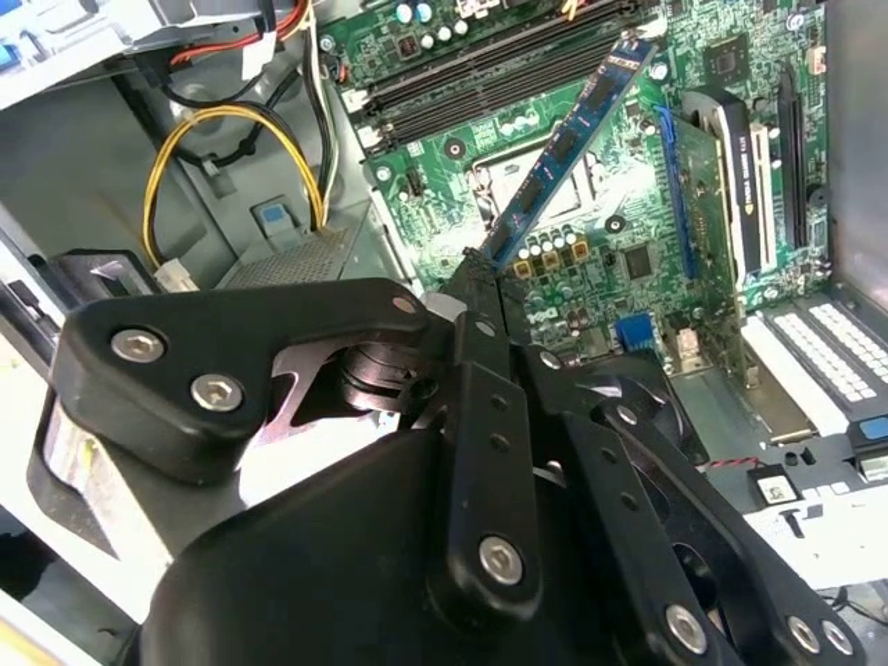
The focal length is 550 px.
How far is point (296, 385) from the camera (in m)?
0.10
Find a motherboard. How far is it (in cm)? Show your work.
Location: (688, 222)
Edges: (378, 188), (824, 188)
Apparent span = 824 - 378 = 446 px
Physical span ~ 25.3 cm
Depth = focal length * physical span / apparent span = 550 * 25.3 / 446 = 31.2 cm
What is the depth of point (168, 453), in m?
0.07
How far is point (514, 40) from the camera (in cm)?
27.3
